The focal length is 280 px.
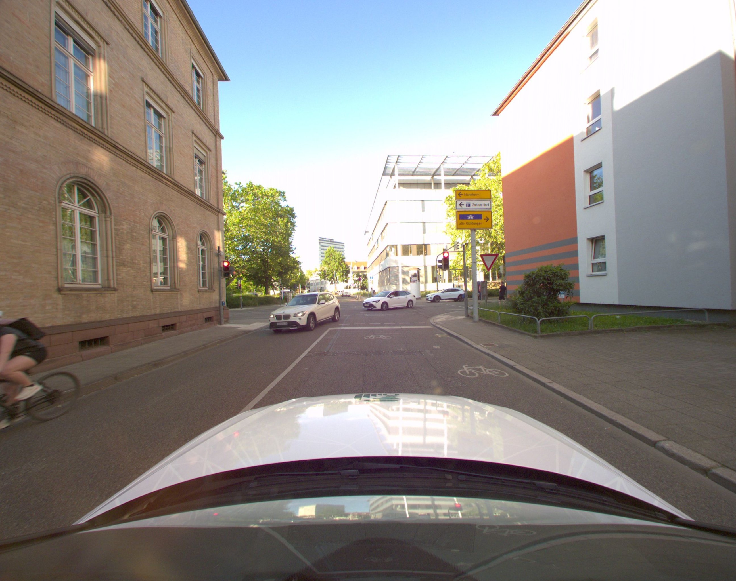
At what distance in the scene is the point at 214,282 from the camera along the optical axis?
1405 cm

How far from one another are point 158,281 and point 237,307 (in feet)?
80.8

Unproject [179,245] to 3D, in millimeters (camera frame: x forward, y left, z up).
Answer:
(11126, 7820, 1723)

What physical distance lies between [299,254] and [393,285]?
2817 cm

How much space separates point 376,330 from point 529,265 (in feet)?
32.4

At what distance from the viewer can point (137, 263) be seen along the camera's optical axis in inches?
347

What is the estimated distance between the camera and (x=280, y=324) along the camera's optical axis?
438 inches

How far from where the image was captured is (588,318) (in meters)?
7.70

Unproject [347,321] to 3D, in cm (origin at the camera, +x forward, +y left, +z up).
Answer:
(1342, 127, -158)

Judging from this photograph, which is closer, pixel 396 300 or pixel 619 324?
pixel 619 324

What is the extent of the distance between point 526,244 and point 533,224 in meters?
1.18

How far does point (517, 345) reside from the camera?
22.5 ft

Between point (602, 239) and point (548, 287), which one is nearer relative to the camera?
point (548, 287)

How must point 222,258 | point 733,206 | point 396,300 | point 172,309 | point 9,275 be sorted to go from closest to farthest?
point 9,275 → point 733,206 → point 172,309 → point 222,258 → point 396,300

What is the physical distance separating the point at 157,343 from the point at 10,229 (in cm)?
442

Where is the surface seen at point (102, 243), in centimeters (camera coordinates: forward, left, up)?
(773, 761, 125)

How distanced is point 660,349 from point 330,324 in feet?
34.5

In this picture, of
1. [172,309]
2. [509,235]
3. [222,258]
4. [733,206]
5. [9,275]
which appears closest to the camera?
[9,275]

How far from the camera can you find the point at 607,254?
34.4 ft

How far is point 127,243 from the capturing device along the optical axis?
840cm

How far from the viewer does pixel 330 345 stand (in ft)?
25.5

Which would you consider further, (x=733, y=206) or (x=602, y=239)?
(x=602, y=239)

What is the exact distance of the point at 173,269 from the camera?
10.8 m
